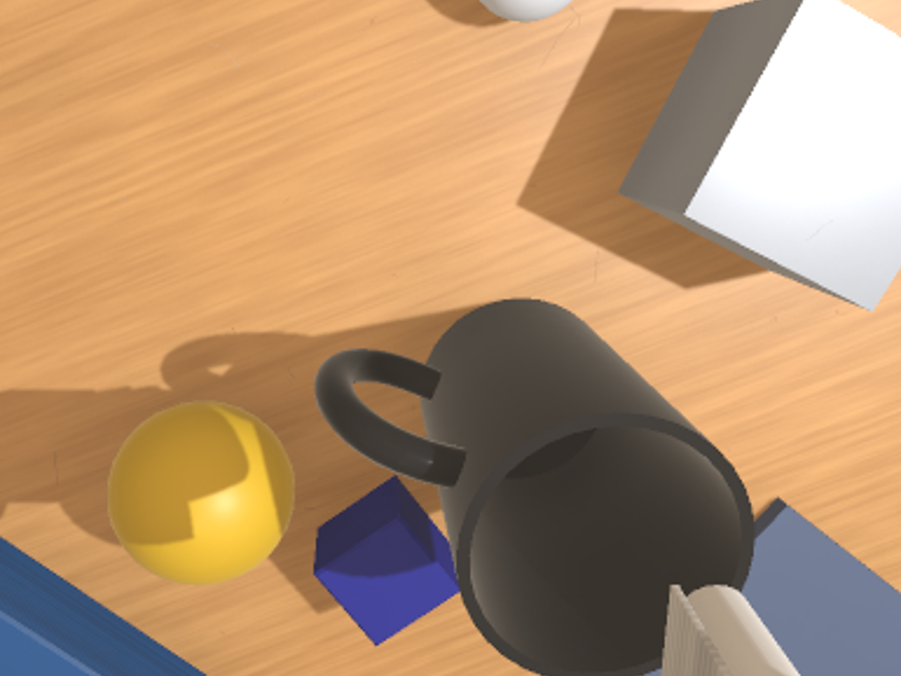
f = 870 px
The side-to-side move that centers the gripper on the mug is 6.6 centimetres to the right.
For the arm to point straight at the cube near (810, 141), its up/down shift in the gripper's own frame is 6.5 centimetres up.
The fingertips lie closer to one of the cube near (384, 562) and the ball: the ball.
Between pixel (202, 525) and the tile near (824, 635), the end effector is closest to pixel (202, 525).
